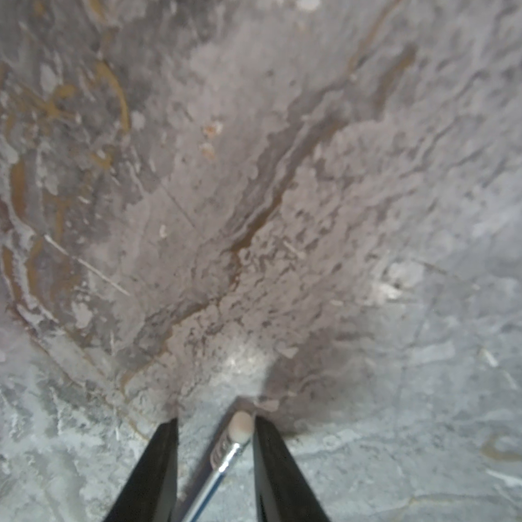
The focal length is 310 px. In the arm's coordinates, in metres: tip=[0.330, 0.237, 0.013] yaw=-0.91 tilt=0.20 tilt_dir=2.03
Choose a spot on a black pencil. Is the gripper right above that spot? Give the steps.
Black pencil: at (226, 452)
Spot straight below the gripper: (221, 433)
Gap right in the image ≈ 0.001 m
Gap up in the image ≈ -0.006 m
Image right, in the arm's axes = (cos(yaw), sin(yaw)) = (cos(-0.91), sin(-0.91)) = (0.614, -0.790)
Image up, in the arm's axes = (-sin(yaw), cos(yaw)) = (0.790, 0.614)
Move = gap right * image right + gap up * image up = 0.001 * (0.614, -0.790) + (-0.006) * (0.790, 0.614) = (-0.004, -0.004) m
Target = tip + move = (0.330, 0.237) + (-0.004, -0.004) = (0.326, 0.233) m
Length of the move = sqrt((-0.004)^2 + (-0.004)^2) = 0.006 m
Lined up (within 0.02 m)? 0.006 < 0.02, so yes
